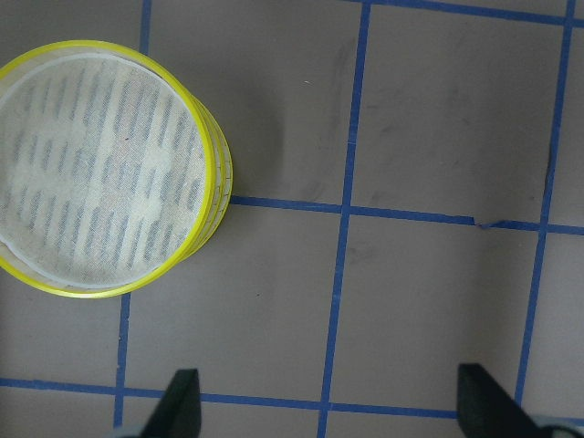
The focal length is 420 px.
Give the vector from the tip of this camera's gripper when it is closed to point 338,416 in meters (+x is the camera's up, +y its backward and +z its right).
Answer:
(-0.183, -0.351, 0.038)

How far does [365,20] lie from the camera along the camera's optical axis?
1.553 feet

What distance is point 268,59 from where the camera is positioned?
473 mm

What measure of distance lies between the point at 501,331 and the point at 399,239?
17.0 cm

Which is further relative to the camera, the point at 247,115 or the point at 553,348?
the point at 553,348

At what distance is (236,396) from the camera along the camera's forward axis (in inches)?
19.84

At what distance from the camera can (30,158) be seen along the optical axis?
387 millimetres

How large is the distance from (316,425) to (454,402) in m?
0.172

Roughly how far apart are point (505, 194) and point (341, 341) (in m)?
0.259

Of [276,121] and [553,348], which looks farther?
[553,348]

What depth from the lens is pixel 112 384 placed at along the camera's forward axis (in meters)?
0.498

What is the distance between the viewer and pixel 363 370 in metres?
0.507

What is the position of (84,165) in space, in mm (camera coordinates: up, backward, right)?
(48, -395, -200)

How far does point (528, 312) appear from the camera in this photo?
1.668 feet

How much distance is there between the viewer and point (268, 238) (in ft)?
1.607

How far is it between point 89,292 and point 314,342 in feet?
0.836

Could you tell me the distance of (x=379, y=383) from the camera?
509 millimetres

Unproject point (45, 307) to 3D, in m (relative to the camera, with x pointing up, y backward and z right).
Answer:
(-0.107, -0.488, -0.293)

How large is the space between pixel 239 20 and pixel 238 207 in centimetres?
20.8

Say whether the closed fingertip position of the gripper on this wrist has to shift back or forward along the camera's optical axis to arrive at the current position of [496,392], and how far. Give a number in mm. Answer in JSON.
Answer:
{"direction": "back", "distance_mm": 37}

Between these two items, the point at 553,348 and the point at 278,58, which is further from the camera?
the point at 553,348

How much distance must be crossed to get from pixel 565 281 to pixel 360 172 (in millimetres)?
282

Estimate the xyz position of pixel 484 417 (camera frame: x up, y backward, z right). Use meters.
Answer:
(-0.060, -0.125, 0.056)

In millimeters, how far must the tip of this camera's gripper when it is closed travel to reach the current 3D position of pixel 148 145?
308

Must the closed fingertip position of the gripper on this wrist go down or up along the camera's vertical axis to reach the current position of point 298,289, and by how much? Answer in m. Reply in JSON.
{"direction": "down", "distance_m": 0.026}
